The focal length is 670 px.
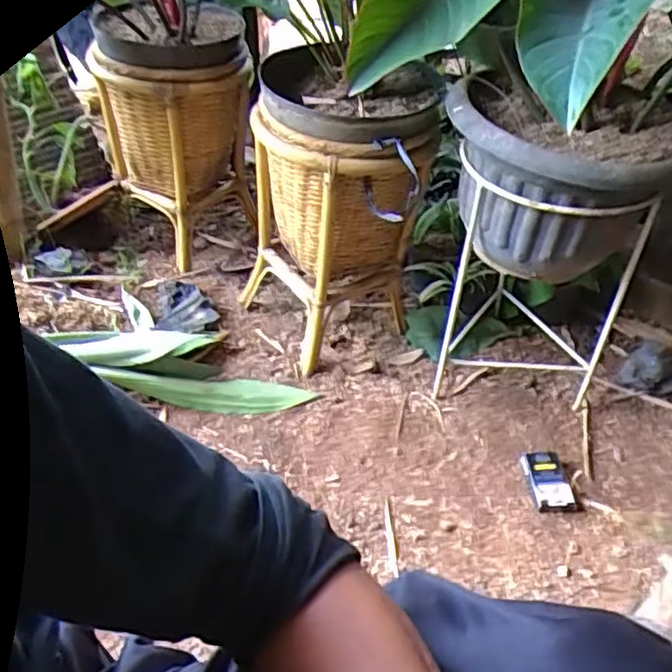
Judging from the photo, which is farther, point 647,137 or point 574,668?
point 647,137

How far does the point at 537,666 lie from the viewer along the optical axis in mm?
303

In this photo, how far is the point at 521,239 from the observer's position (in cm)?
88.3

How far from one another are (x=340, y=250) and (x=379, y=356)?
0.245 metres

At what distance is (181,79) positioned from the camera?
1066 mm

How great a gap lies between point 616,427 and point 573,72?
29.91 inches

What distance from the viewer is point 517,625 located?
0.323 meters

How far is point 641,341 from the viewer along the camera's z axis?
1.274 meters

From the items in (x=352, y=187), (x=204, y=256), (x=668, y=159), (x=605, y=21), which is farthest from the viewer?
(x=204, y=256)

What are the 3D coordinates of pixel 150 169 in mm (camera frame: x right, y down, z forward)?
(-360, -323, 1293)

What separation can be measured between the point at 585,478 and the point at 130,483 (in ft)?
2.982

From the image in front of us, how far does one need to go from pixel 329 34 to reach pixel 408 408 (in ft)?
2.048

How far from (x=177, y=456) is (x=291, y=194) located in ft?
2.529

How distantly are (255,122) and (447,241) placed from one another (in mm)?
522

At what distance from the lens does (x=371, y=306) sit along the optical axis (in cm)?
136.8

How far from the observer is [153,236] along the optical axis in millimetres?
1492

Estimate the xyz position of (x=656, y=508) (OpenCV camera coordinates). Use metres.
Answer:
(0.487, 0.263, 1.013)

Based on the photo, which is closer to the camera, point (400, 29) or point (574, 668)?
point (574, 668)

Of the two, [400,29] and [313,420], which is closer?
[400,29]

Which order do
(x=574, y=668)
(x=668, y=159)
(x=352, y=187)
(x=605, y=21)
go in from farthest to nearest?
1. (x=352, y=187)
2. (x=668, y=159)
3. (x=605, y=21)
4. (x=574, y=668)

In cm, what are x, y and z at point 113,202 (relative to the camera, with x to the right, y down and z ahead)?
(-46.4, -27.9, 138.9)

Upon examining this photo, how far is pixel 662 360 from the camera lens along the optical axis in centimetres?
119.4

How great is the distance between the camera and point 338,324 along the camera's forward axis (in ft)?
4.272
